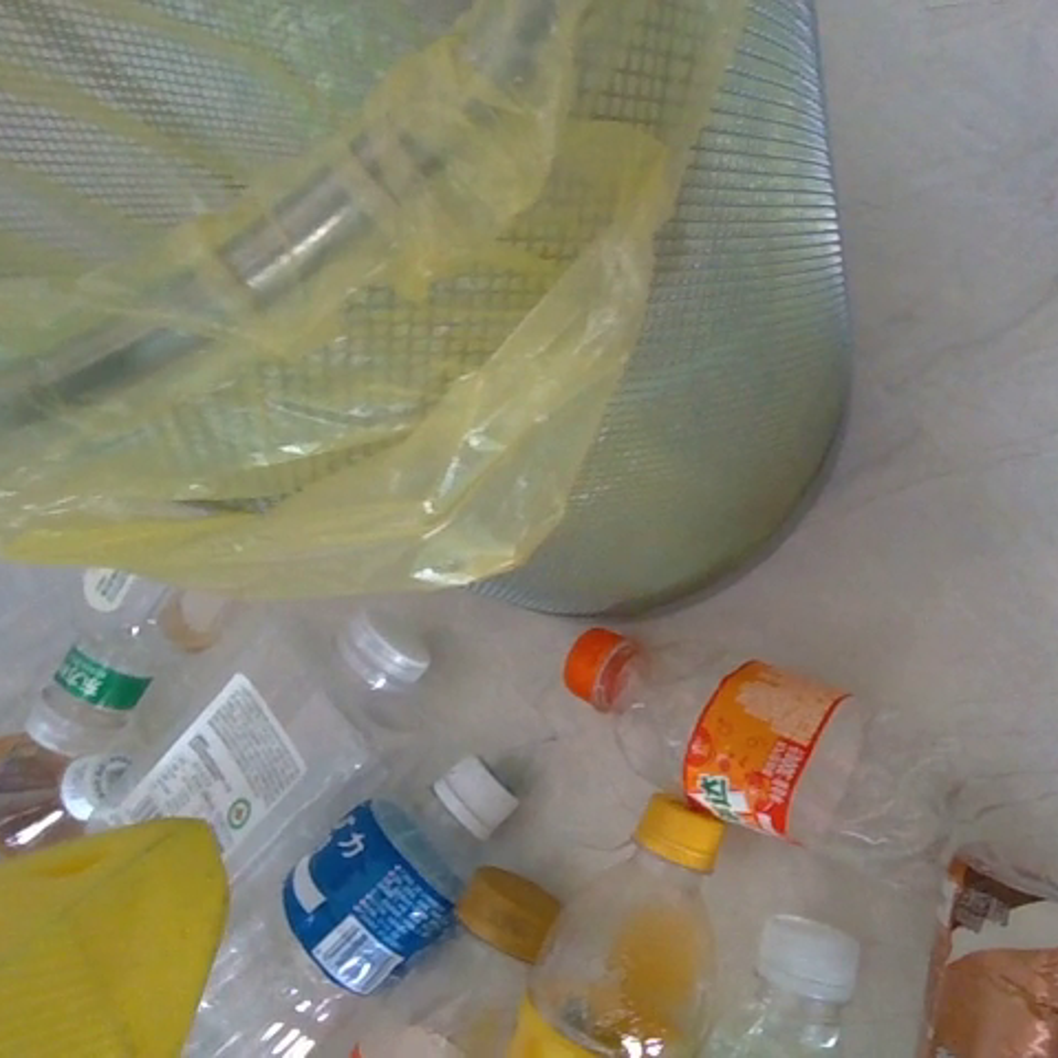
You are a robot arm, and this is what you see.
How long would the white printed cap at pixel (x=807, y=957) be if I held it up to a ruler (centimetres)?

3.3 cm

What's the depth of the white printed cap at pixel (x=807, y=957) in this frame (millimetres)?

282 mm

